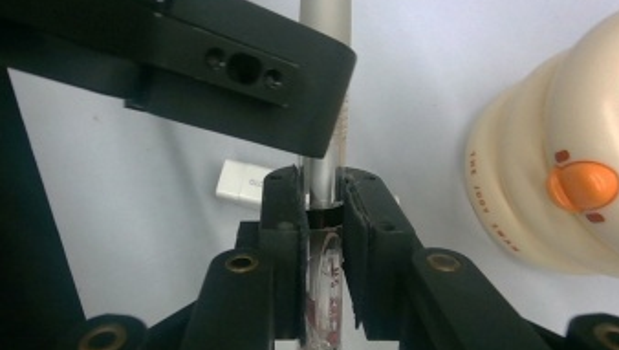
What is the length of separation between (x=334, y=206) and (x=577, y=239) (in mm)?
116

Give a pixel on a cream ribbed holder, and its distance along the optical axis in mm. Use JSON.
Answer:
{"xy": [574, 142], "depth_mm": 136}

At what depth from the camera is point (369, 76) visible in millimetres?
231

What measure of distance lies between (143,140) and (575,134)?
19.6cm

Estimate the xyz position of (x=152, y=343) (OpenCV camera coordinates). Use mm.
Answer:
(-24, 26, 59)

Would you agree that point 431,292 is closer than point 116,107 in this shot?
Yes

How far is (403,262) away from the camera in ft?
0.253

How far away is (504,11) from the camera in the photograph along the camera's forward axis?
0.801 ft

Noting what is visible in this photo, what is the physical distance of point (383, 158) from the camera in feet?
0.731

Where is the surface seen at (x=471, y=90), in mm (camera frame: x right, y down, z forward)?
(92, -48, 233)

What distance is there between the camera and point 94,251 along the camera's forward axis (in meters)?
0.202

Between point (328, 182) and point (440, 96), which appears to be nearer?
point (328, 182)

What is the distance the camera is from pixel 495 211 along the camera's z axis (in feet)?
0.637

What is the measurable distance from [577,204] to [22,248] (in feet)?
0.821

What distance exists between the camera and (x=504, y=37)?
0.241 metres

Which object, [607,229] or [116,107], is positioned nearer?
[607,229]

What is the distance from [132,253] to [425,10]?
21.7 cm

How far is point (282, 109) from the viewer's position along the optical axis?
65 mm
